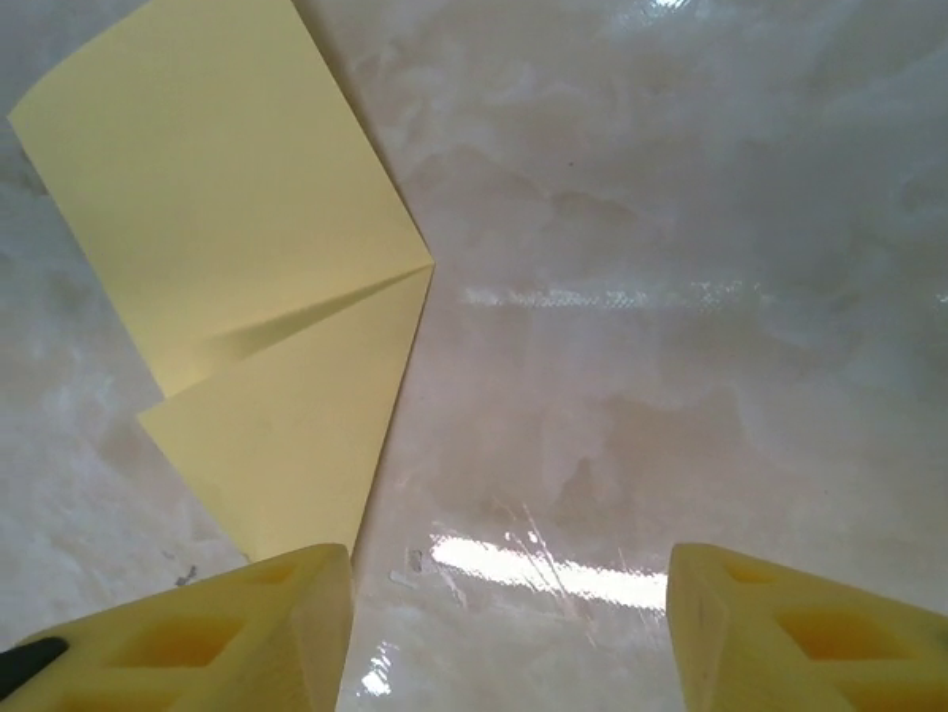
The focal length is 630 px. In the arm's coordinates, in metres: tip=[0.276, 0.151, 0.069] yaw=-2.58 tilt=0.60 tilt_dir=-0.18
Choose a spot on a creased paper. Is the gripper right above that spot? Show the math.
Creased paper: pixel (256, 284)
Where the gripper would land: (625, 473)
Offset right in the picture ≈ -0.118 m
Offset up in the picture ≈ 0.047 m
Picture right, in the arm's axes = (cos(yaw), sin(yaw)) = (cos(-2.58), sin(-2.58)) = (-0.846, -0.533)
Picture up, in the arm's axes = (-sin(yaw), cos(yaw)) = (0.533, -0.846)
Move = offset right × picture right + offset up × picture up = -0.118 × (-0.846, -0.533) + 0.047 × (0.533, -0.846) = (0.125, 0.023) m
Goal = tip + move = (0.276, 0.151) + (0.125, 0.023) = (0.401, 0.174) m
Length of the move = √(0.125² + 0.023²) = 0.127 m
Lined up (within 0.02 m)? 0.127 ≥ 0.02, so no
